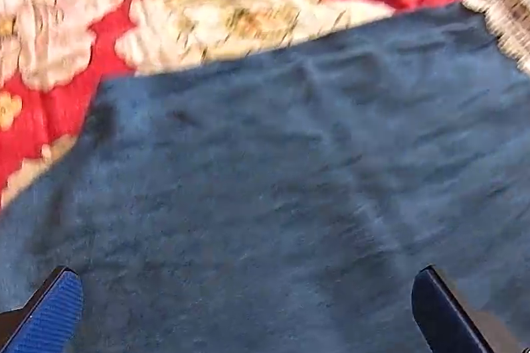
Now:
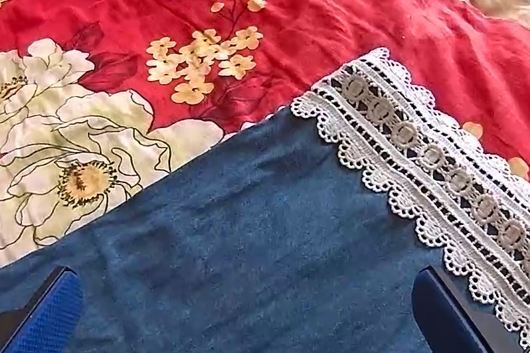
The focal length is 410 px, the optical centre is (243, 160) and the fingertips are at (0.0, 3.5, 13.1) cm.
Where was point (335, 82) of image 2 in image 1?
out of view
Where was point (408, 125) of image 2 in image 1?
out of view
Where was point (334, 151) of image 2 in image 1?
[496, 40]
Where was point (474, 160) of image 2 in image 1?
out of view
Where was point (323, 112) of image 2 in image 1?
[488, 10]
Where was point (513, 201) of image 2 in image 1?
out of view
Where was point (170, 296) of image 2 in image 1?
[382, 109]
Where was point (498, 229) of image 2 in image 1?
out of view
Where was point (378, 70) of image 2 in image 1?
out of view
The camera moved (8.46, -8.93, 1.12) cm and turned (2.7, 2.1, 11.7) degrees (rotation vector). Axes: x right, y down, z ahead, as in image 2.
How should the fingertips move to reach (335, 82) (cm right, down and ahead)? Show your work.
Match in image 1: out of view, so can't triangulate
Depth by eye ≈ 22.1 cm
Right of the camera ≈ 5.1 cm
Down from the camera ≈ -4.3 cm
Offset = (right, down, depth) − fingertips = (5.1, -4.3, 22.1) − (0.0, 3.5, 13.1) = (5.1, -7.8, 9.0) cm
Between the fingers? no
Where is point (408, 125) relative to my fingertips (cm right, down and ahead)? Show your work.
Match in image 1: out of view, so can't triangulate
Depth by eye ≈ 20.3 cm
Right of the camera ≈ 8.6 cm
Down from the camera ≈ -1.8 cm
Offset = (right, down, depth) − fingertips = (8.6, -1.8, 20.3) − (0.0, 3.5, 13.1) = (8.6, -5.3, 7.2) cm
Between the fingers? no
